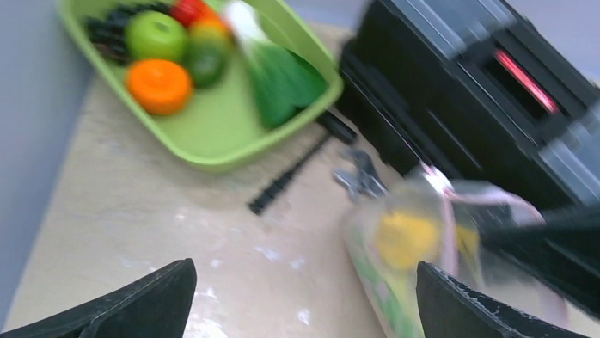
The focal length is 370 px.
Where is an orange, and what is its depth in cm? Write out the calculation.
Position in the image: (159, 89)
Endpoints: (159, 59), (159, 114)
Size in the image = 114 - 59 = 55 px
True size ≈ 7.6 cm
Depth = focal length · true size / size in the image = 370 · 7.6 / 55 = 51.1 cm
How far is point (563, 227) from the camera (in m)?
0.213
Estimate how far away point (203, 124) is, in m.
0.549
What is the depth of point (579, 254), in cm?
21.2
